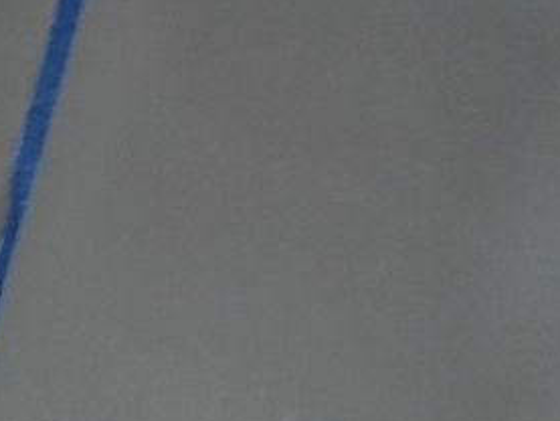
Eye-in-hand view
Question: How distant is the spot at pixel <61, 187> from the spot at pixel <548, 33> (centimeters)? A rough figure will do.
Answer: My estimate is 18 centimeters.

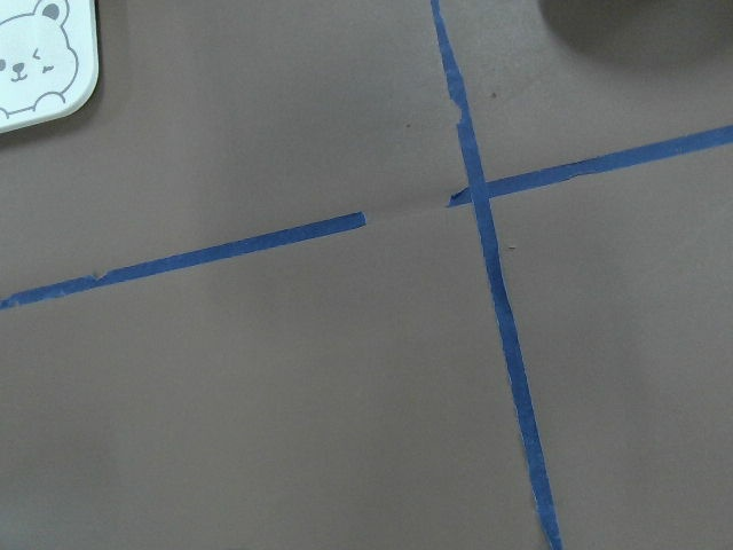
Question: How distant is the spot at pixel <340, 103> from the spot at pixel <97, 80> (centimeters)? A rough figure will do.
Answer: My estimate is 19 centimeters.

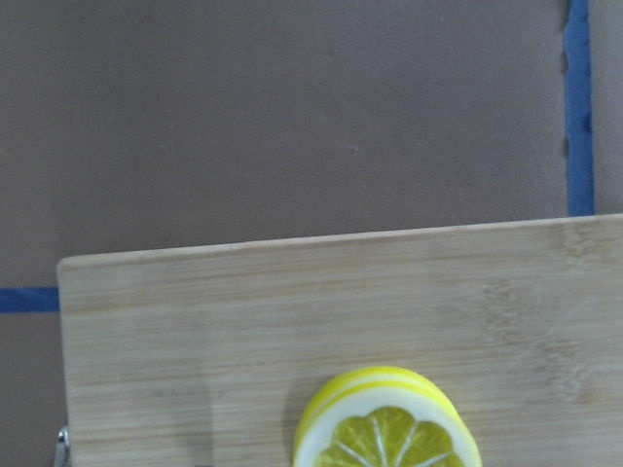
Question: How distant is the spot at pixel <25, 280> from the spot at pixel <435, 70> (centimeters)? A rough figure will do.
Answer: My estimate is 18 centimeters.

